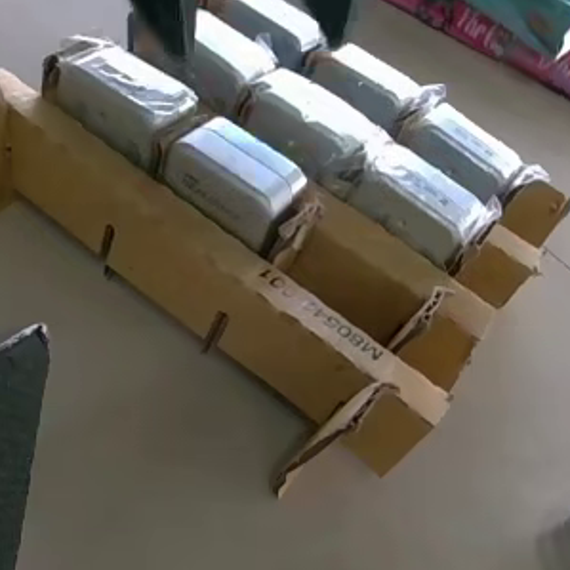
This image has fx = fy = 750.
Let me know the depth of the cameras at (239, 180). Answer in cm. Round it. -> 23 cm
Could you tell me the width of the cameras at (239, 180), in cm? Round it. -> 3 cm
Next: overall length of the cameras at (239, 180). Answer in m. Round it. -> 0.05 m
